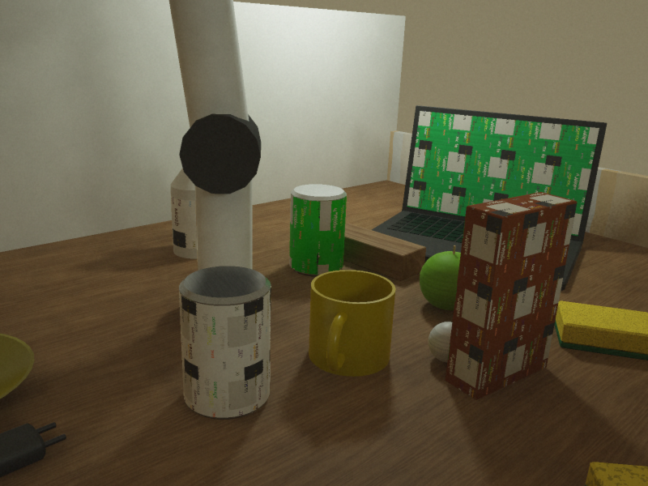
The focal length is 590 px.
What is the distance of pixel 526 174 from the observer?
3.129 feet

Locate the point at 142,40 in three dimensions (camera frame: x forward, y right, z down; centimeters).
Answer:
(87.9, -27.0, -30.3)

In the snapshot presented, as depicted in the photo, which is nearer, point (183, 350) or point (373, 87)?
point (183, 350)

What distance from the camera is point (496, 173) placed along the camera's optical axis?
0.976 meters

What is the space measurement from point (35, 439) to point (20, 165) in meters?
0.505

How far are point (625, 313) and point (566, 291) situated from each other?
5.07 inches

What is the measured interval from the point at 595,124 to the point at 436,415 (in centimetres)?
60.4

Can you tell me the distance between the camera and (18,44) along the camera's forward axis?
770mm

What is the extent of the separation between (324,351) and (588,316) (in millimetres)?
295

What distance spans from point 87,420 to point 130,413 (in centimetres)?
3.3

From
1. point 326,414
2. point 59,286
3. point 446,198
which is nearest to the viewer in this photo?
point 326,414

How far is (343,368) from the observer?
553mm

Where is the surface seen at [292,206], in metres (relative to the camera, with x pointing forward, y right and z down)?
(0.769, -0.041, -0.047)

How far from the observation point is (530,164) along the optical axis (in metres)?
0.948

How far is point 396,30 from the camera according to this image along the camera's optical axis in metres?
1.234

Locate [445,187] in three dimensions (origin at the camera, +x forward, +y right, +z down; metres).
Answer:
(1.020, 0.209, -0.096)

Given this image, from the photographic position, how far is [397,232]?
0.937 metres

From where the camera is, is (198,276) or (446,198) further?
(446,198)

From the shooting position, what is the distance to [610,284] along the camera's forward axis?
2.616ft

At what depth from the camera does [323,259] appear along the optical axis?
772 mm

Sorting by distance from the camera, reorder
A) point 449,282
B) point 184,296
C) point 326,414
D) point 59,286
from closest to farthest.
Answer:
point 184,296 < point 326,414 < point 449,282 < point 59,286

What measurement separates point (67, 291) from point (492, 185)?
0.667m

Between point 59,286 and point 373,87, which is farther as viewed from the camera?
point 373,87
